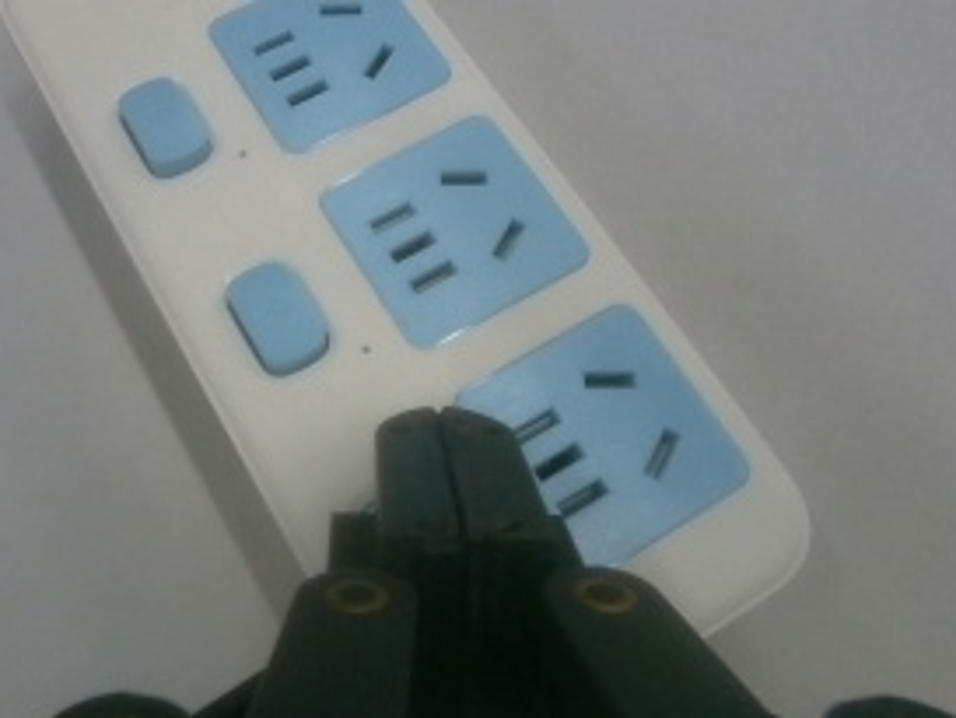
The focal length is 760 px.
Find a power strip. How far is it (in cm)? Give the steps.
Pixel: (379, 260)
Edges: (222, 421), (554, 170)
Size in the image = √((554 − 222)² + (421 − 170)²) = 416 px
Actual size ≈ 6.9 cm
Distance = focal length × actual size ÷ size in the image = 760 × 6.9 ÷ 416 = 12.6 cm
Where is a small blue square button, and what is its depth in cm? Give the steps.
Pixel: (162, 117)
Edges: (134, 145), (198, 108)
Size in the image = √((198 − 134)² + (145 − 108)²) = 74 px
Actual size ≈ 1.2 cm
Distance = focal length × actual size ÷ size in the image = 760 × 1.2 ÷ 74 = 12.3 cm
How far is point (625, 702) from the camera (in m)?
0.058
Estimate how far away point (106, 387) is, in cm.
14.6
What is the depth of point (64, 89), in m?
0.132
